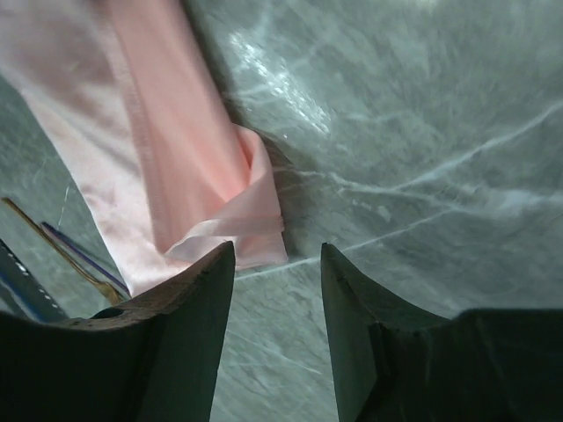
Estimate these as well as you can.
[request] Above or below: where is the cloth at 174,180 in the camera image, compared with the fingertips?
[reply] above
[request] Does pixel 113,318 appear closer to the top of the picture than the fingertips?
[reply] no
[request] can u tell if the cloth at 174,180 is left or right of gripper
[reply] left
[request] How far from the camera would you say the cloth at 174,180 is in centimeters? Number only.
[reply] 21.7
